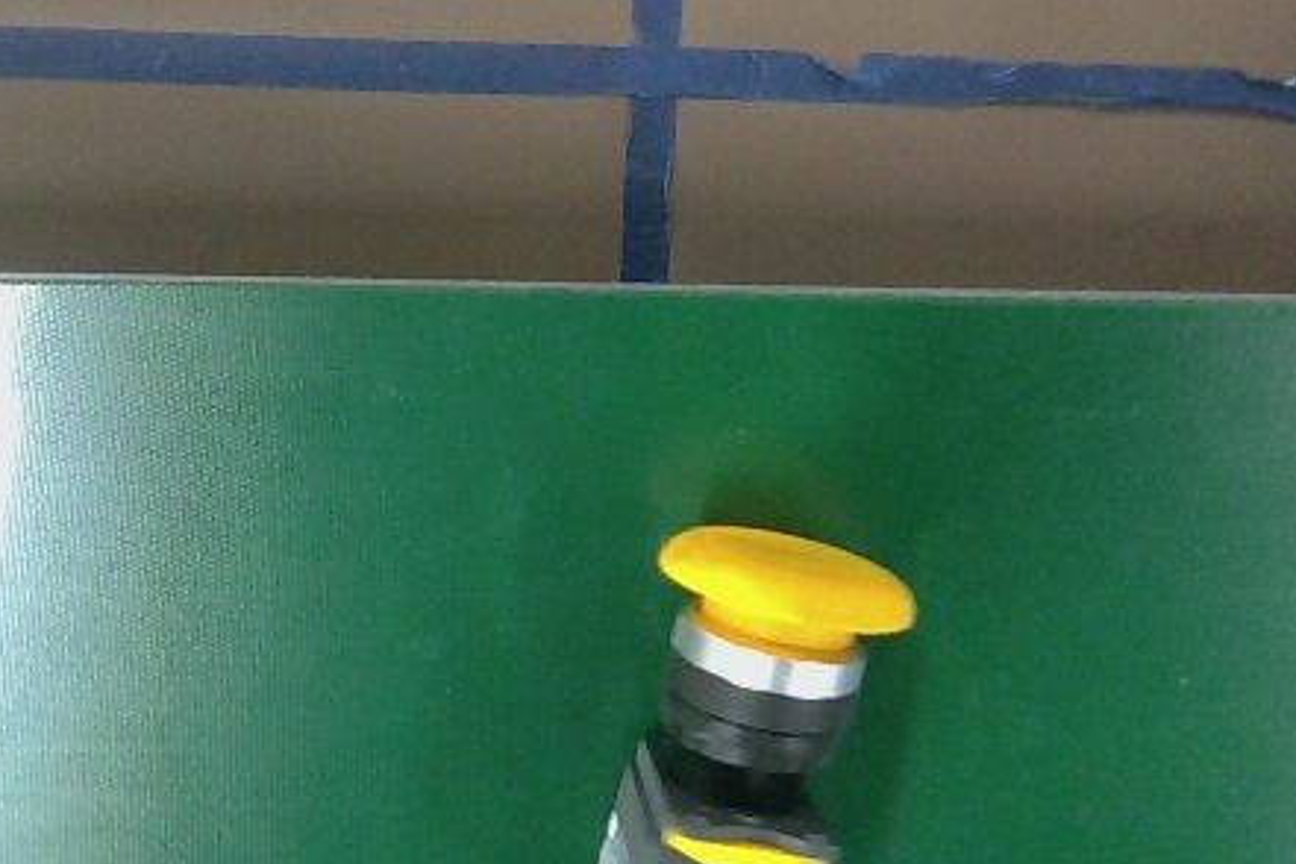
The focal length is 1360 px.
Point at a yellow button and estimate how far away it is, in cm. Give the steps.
Location: (786, 595)
Edges: (660, 564), (909, 626)
Size in the image = sqrt((909 - 660)^2 + (626 - 564)^2) = 257 px
Real size ≈ 4.1 cm
Distance from the camera = focal length * real size / size in the image = 1360 * 4.1 / 257 = 21.7 cm
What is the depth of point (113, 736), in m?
0.229
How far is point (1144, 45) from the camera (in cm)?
28.4
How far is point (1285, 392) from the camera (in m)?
0.229
